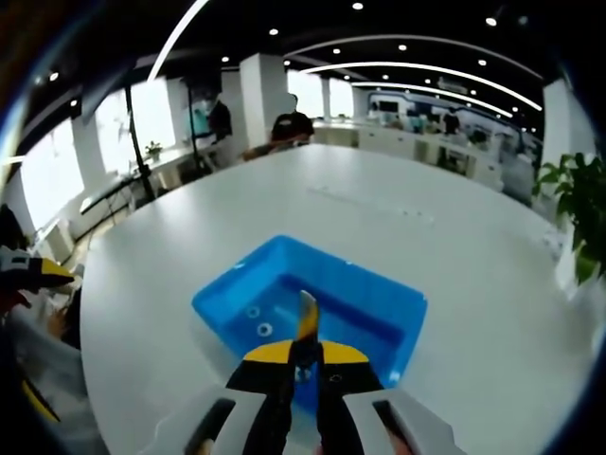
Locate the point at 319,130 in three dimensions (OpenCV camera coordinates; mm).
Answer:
(231, -1887, 3015)

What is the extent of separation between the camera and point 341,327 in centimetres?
18.2

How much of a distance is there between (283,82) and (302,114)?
6.722 ft

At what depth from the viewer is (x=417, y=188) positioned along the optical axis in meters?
0.48

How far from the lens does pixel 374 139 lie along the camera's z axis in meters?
2.17

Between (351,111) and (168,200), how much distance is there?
20.096 feet

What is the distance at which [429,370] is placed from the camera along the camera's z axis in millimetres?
132

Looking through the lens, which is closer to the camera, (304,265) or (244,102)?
(304,265)

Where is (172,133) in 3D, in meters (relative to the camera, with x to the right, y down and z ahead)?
(-2.653, -2.163, 2.898)

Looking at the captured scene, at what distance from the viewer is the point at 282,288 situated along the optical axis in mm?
224

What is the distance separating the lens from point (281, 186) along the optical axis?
1.656 feet

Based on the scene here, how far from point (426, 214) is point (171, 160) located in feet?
7.10

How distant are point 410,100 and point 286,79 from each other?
3199mm

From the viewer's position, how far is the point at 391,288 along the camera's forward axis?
0.16m

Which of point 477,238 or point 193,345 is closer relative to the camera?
point 193,345

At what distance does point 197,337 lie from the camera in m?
0.17

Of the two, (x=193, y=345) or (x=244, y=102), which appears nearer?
(x=193, y=345)

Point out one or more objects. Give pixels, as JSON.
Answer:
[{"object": "green plant", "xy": [567, 199]}, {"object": "tweezers", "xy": [308, 318]}]
